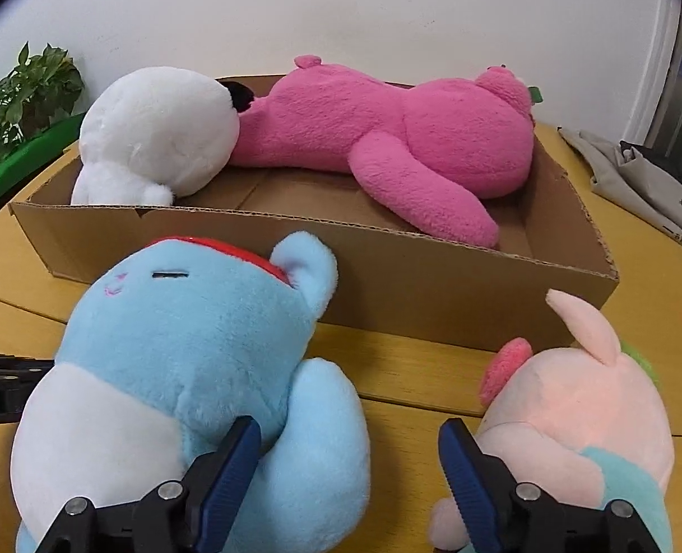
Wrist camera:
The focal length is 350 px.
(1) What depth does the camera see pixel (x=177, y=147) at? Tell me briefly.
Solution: It's roughly 23.7 cm from the lens.
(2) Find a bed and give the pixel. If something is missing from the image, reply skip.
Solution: skip
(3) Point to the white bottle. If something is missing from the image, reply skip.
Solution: skip
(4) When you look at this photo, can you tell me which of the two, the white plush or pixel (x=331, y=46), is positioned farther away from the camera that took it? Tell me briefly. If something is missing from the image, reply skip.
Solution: Pixel (x=331, y=46).
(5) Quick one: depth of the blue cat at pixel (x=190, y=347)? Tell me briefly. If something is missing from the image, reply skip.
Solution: It's about 10.2 cm away.
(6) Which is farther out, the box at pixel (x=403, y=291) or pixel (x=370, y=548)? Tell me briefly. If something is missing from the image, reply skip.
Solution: The box at pixel (x=403, y=291) is the more distant one.
